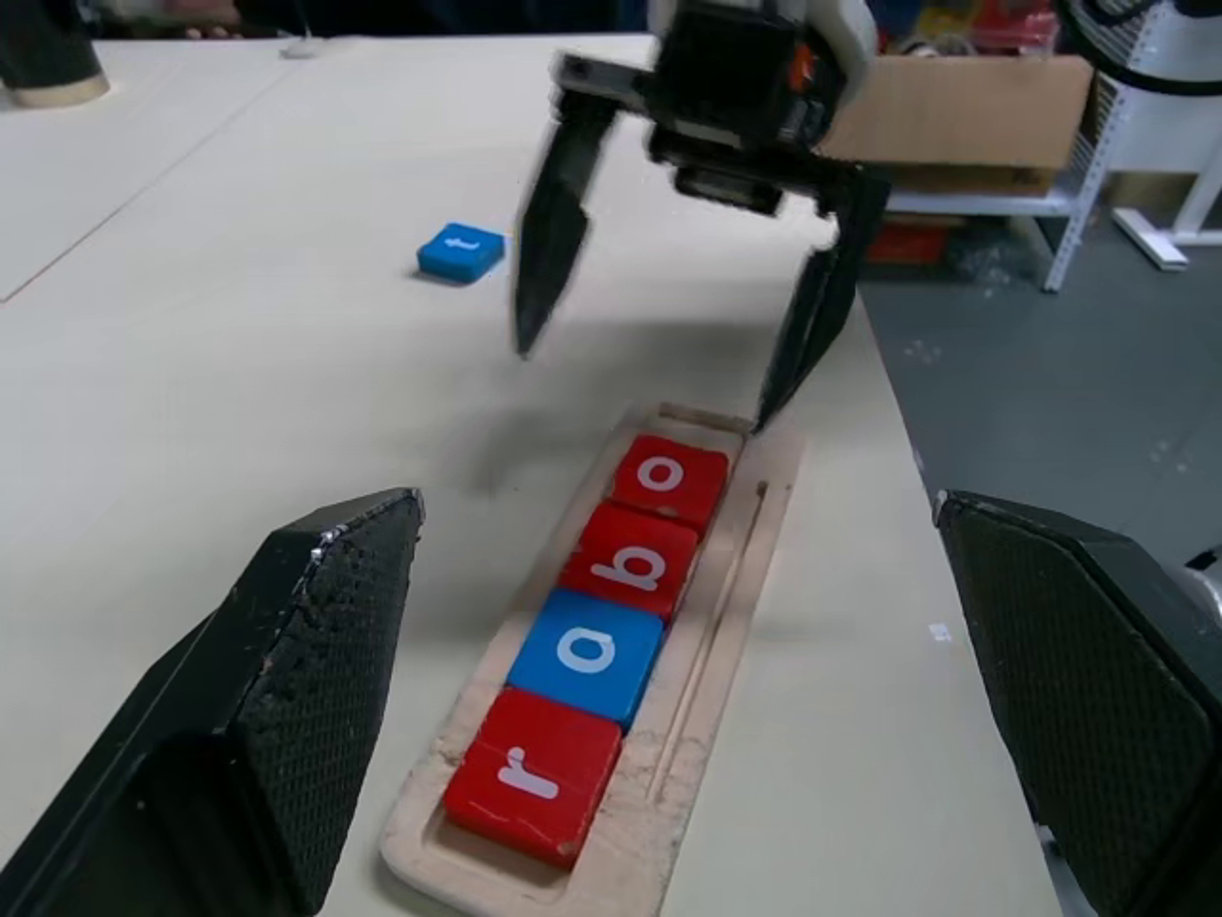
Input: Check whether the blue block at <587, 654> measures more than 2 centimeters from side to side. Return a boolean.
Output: true
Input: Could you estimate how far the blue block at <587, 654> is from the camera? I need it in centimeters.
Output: 18.6 centimeters
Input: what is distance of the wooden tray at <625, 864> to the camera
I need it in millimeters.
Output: 155 millimeters
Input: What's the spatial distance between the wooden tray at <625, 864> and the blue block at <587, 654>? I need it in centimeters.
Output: 4.9 centimeters
